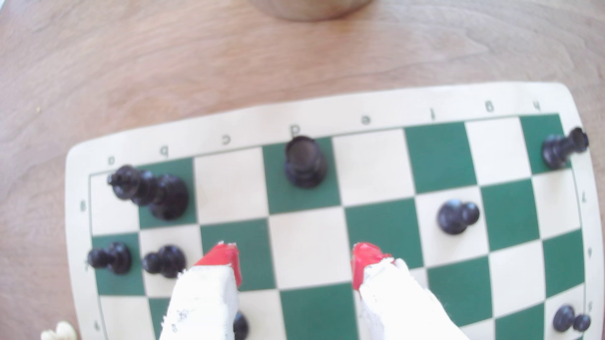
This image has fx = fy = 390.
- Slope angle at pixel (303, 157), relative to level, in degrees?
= 2
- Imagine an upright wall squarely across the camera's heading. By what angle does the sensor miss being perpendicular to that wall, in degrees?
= 13
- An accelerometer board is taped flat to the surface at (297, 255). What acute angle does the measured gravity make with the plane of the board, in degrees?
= 90
